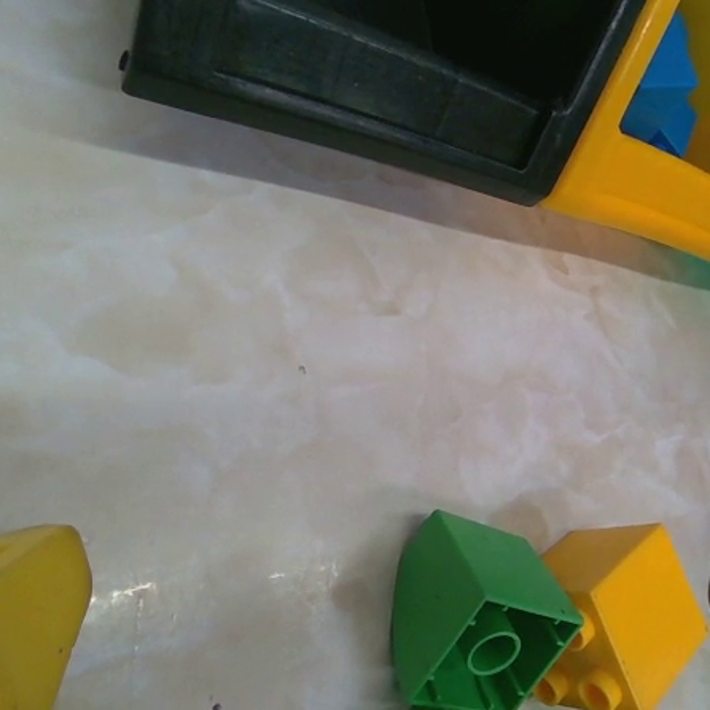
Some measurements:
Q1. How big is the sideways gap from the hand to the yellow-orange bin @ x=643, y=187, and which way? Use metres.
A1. 0.080 metres to the right

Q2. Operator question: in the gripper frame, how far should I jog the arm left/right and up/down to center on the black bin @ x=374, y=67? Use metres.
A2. 0.006 metres to the left, 0.064 metres up

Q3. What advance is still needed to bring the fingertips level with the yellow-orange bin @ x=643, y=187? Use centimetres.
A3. 13.7 centimetres

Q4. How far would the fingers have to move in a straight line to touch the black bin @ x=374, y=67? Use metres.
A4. 0.108 metres

